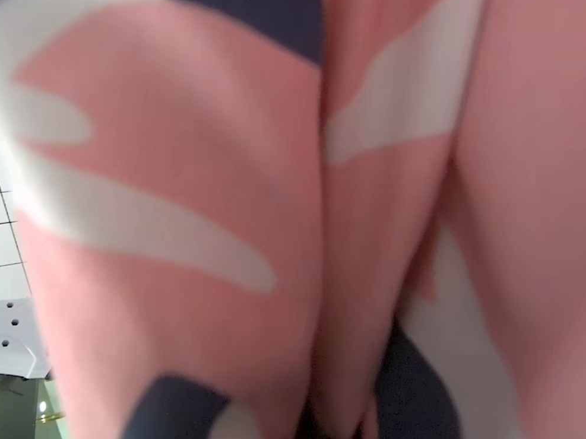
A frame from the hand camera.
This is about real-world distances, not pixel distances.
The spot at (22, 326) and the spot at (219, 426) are 34.2 cm apart.
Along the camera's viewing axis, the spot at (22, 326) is 32.5 cm out.
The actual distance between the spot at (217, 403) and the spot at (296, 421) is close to 1.7 cm.
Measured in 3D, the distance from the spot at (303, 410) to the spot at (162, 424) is 2.9 cm.
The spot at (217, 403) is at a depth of 6.5 cm.
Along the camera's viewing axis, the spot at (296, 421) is 7.5 cm out.
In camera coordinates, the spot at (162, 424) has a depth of 6.2 cm.
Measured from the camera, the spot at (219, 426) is 6.5 cm away.
